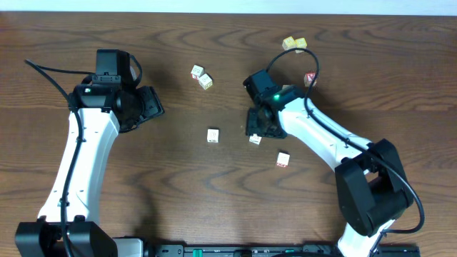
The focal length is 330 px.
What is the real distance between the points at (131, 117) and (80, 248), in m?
0.308
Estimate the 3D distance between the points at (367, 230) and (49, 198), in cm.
44.4
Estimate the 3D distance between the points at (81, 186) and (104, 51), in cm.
26.3
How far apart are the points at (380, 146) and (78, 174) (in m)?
0.429
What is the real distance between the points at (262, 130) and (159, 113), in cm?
25.3
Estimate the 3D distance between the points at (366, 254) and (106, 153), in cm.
51.8
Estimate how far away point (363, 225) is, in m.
0.480
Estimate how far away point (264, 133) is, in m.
0.806
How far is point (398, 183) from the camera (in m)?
0.480
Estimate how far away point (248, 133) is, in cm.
82.9
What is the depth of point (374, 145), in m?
0.483
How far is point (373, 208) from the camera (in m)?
0.474
